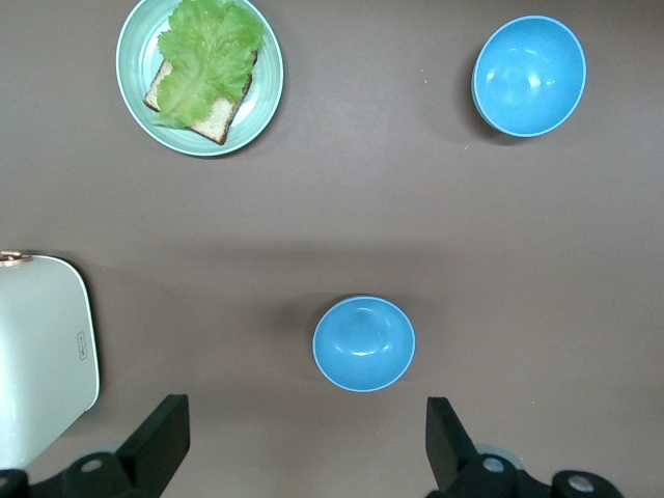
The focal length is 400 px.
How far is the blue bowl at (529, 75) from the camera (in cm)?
48.1
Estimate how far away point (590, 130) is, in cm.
52.9
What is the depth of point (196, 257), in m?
0.549
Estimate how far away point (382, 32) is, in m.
0.499
